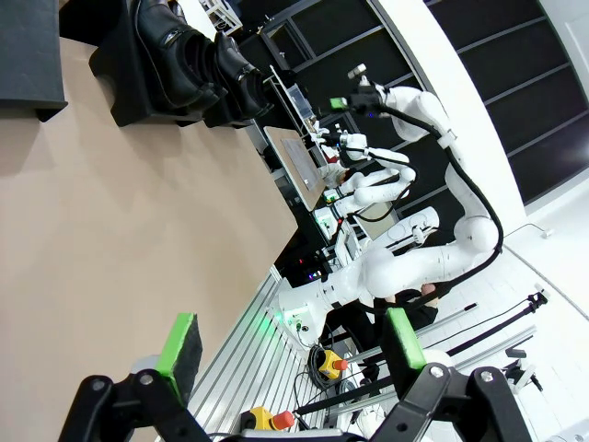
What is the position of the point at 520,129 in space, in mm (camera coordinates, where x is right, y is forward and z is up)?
(2953, 3528, 1261)

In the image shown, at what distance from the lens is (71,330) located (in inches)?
10.83

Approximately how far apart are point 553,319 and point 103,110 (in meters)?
3.112

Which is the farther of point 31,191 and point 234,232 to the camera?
point 234,232

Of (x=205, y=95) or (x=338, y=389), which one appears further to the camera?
(x=338, y=389)

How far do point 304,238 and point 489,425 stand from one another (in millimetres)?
2148

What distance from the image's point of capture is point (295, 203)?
2.056 metres

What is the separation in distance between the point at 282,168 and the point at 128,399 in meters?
1.935

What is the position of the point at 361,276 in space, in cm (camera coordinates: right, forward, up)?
(20.0, 97.7, -15.1)

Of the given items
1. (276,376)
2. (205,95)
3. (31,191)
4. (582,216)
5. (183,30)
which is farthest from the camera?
(582,216)

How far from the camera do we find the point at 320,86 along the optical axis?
4.351 meters

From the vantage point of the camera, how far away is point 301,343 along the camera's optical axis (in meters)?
0.997

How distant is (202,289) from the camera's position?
1.719ft

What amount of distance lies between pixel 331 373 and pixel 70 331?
0.937 m

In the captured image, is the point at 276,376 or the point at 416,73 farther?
the point at 416,73

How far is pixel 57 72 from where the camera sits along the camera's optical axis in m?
0.294

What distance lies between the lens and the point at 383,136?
14.268 ft

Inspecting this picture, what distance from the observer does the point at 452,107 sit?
12.249ft

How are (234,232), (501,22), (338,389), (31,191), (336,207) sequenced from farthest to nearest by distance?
(501,22)
(336,207)
(338,389)
(234,232)
(31,191)

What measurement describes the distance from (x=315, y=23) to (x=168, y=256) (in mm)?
4641

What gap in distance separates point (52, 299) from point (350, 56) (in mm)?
4652

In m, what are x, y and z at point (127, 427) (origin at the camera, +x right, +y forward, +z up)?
(-0.058, 0.090, -0.070)

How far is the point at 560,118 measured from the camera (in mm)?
3295
